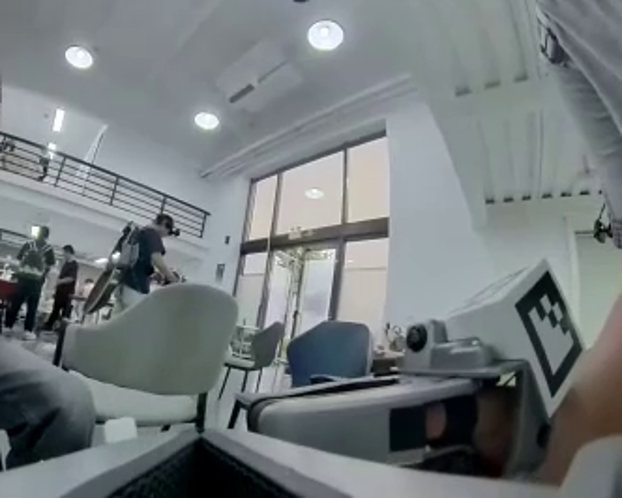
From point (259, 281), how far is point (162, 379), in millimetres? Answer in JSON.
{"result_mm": 5300}
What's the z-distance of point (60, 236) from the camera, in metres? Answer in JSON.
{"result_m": 4.014}
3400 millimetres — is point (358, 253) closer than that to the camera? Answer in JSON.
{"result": false}
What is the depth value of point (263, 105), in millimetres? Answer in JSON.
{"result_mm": 5417}
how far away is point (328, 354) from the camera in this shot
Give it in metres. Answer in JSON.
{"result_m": 1.299}
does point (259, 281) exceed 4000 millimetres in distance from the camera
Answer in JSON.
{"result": true}
